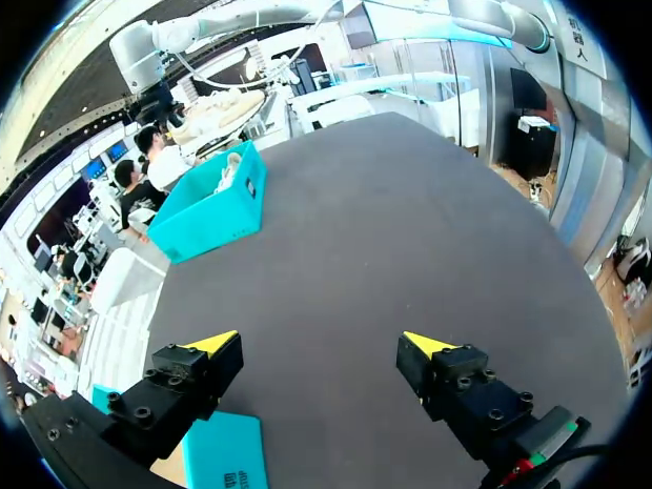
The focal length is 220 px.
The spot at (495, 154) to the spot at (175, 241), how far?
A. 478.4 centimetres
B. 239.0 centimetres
B
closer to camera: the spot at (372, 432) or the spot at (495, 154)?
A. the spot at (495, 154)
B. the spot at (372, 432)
B
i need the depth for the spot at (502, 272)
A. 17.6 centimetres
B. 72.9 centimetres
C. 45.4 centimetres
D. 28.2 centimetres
D
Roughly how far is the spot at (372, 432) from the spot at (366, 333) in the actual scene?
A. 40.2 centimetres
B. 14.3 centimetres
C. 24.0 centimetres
B
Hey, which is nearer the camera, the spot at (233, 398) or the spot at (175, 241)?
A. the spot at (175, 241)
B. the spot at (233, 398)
B
